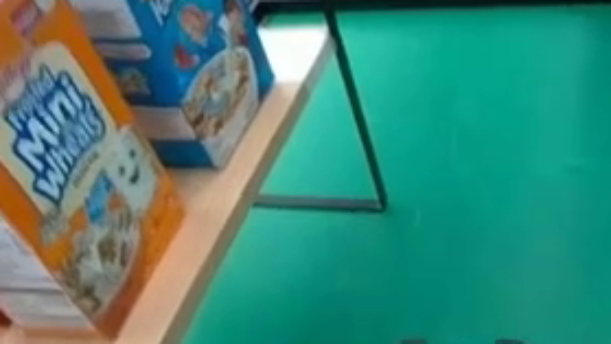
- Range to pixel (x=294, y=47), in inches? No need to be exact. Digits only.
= 16
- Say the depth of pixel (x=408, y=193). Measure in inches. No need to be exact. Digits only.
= 20
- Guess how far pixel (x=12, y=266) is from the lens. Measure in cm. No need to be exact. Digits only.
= 26
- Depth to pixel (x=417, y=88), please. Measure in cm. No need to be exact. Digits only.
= 59
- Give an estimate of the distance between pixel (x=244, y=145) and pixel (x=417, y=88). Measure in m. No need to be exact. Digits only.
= 0.28
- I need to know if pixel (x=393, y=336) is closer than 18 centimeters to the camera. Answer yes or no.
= no
